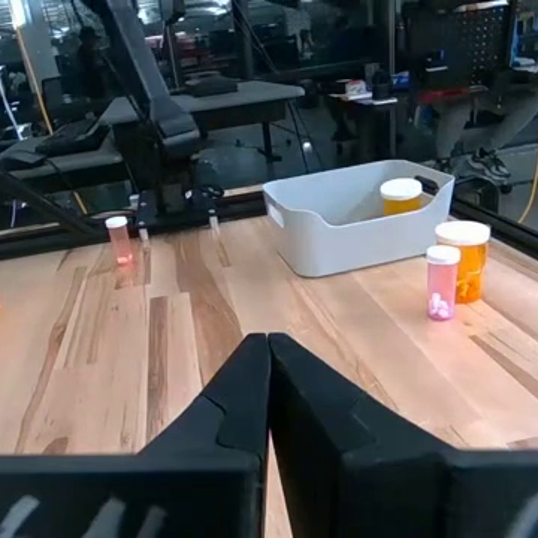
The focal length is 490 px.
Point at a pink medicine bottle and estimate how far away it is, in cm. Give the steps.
Pixel: (444, 254)
Endpoints: (443, 245), (443, 320)
Size in the image = 320 − 245 = 75 px
True size ≈ 6.6 cm
Distance = focal length × true size ÷ size in the image = 490 × 6.6 ÷ 75 = 43.1 cm
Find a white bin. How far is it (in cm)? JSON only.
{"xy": [334, 233], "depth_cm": 51.2}
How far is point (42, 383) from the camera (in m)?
0.416
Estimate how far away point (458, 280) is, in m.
0.433
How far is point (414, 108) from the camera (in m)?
2.361
